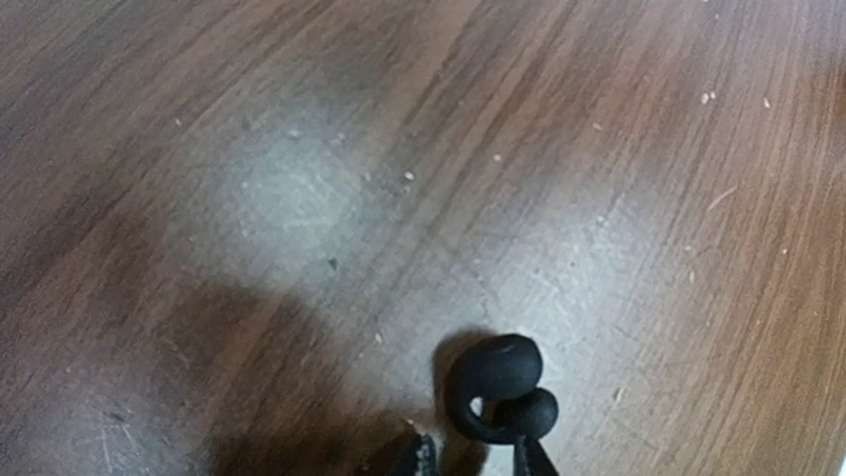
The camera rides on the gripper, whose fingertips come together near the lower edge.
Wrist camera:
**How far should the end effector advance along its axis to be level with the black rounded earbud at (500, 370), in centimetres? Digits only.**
1.3

